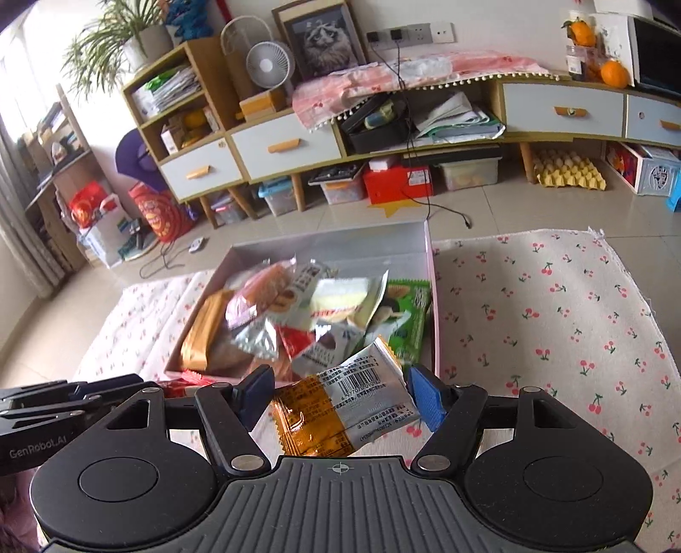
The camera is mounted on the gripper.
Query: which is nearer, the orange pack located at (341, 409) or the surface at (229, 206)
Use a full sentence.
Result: Between the orange pack located at (341, 409) and the surface at (229, 206), the one closer to the camera is the orange pack located at (341, 409).
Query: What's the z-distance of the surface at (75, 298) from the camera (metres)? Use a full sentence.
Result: Measured from the camera, the surface at (75, 298) is 1.506 metres away.
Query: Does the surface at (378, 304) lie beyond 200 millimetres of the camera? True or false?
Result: True
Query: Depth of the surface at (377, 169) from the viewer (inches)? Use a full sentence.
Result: In camera coordinates, the surface at (377, 169) has a depth of 39.8 inches.
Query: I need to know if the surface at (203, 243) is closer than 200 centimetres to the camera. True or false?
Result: True
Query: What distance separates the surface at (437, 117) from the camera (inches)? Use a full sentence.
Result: The surface at (437, 117) is at a depth of 33.5 inches.
